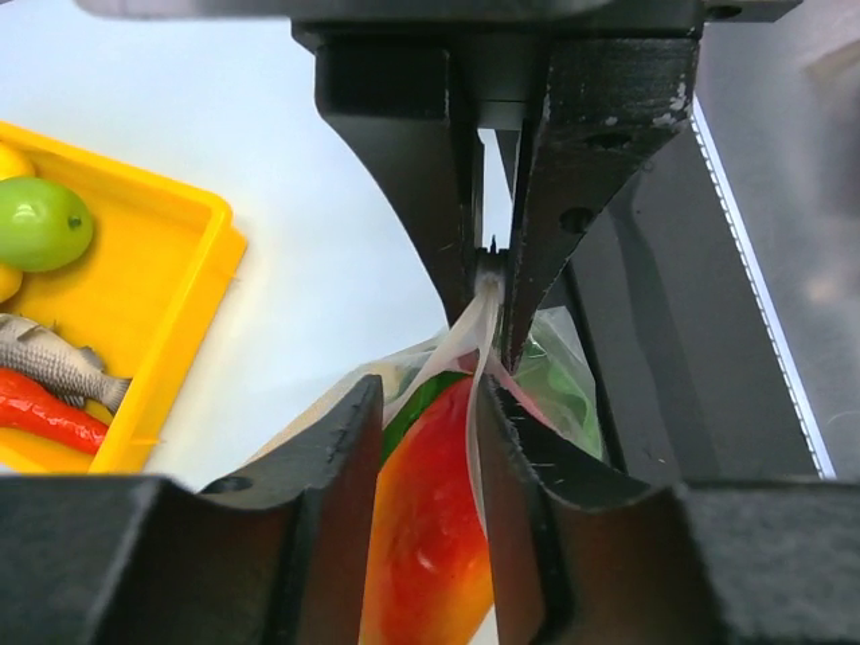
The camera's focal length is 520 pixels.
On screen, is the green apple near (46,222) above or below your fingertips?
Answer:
Above.
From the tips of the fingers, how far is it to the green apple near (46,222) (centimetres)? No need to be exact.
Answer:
44 centimetres.
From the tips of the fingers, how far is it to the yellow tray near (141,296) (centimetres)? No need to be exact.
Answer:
41 centimetres.
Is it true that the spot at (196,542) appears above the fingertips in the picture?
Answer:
No.
